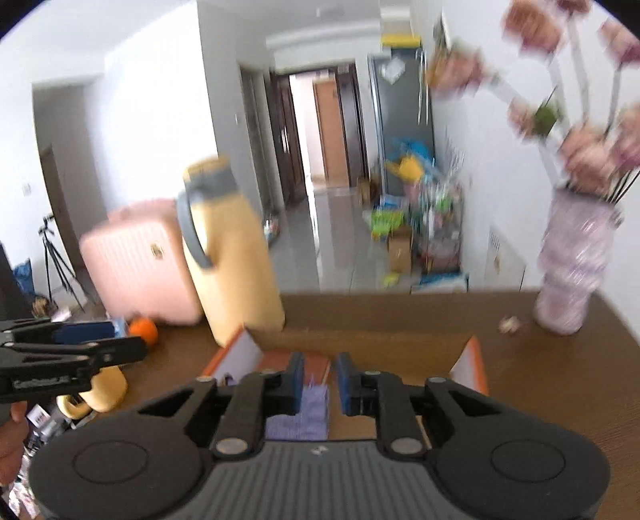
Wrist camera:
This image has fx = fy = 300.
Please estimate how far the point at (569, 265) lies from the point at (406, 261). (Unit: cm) ~173.7 cm.
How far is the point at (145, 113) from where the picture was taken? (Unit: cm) ~223.7 cm.
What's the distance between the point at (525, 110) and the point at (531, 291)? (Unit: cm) ~36.7 cm.
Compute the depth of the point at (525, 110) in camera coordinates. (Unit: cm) ~31.4 cm.
